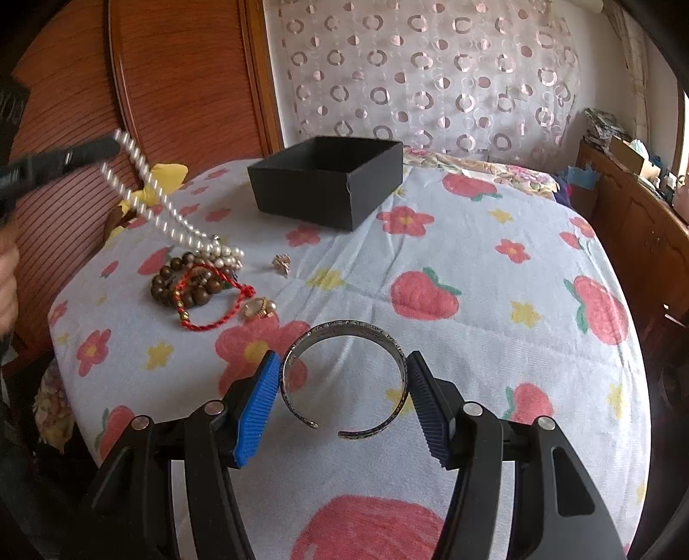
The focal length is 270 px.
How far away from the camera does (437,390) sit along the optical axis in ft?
0.282

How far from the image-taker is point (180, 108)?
2.256 ft

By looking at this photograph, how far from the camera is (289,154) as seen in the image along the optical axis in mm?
291

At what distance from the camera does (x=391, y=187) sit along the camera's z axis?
27.9 cm

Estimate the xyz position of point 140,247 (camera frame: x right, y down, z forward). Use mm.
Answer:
(-271, -57, 274)

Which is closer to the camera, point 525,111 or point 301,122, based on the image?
point 525,111

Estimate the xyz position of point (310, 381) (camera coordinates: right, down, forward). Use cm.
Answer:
(-1.8, 5.0, 14.1)

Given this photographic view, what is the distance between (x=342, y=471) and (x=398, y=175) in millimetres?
291

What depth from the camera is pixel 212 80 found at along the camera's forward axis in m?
0.756

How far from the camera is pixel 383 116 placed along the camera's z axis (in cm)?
170.8

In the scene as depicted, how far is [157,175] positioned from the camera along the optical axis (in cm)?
54.5

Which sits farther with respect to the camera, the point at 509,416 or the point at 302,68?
the point at 302,68

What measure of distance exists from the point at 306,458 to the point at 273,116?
7.998 ft

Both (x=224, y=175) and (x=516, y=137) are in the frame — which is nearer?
(x=224, y=175)

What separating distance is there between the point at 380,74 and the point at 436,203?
1915mm

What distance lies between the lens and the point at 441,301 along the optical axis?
0.174 m

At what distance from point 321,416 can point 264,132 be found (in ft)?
4.774
